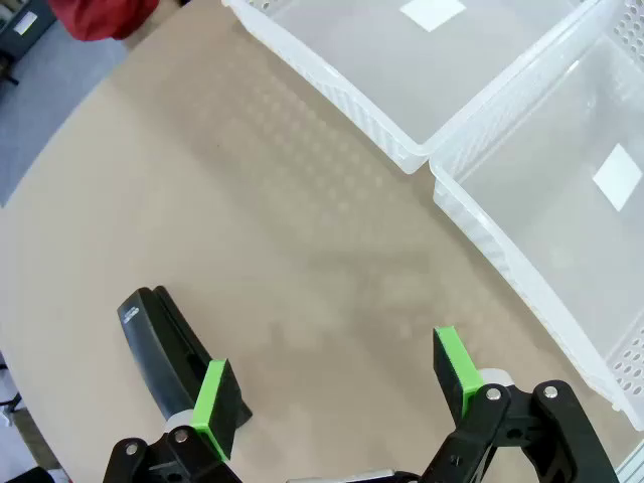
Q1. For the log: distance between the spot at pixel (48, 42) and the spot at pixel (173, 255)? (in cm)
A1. About 221.1 centimeters apart.

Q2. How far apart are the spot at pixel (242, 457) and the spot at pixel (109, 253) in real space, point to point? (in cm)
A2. They're about 19.9 centimeters apart.

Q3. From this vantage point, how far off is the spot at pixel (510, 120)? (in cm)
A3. 23.2 centimeters or so.

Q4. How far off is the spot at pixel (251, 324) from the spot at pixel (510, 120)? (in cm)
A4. Close to 24.0 centimeters.

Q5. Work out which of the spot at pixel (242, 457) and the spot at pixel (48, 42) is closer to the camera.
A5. The spot at pixel (242, 457).

